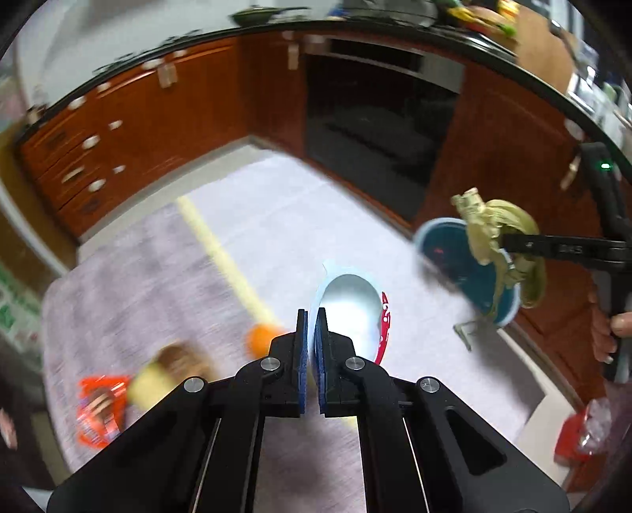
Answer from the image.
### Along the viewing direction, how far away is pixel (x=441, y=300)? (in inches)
roughly 10.2 inches

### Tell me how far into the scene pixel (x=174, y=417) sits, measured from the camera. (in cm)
roughly 5.1 centimeters

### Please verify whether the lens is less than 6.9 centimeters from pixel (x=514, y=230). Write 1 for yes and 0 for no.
0

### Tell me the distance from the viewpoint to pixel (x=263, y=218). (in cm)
roughly 33.7 centimeters

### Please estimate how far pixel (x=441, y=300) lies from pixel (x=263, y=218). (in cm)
roughly 26.1 centimeters

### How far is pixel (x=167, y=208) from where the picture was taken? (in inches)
roughly 14.0 inches

